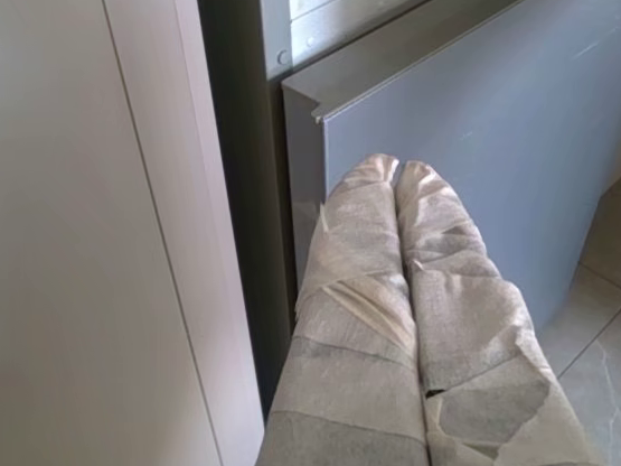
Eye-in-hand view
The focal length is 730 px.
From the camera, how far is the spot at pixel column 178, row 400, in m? Approx. 0.750 meters.
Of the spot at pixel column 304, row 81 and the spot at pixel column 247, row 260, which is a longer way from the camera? The spot at pixel column 247, row 260.
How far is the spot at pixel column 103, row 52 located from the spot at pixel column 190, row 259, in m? Approx. 0.224 meters.
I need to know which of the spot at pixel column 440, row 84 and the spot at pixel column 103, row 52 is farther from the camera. The spot at pixel column 440, row 84.
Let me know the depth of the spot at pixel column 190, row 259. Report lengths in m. Approx. 0.639 meters.
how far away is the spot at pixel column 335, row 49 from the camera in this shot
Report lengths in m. Approx. 0.598 meters.
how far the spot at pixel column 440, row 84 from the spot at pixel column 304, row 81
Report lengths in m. Approx. 0.131 meters.
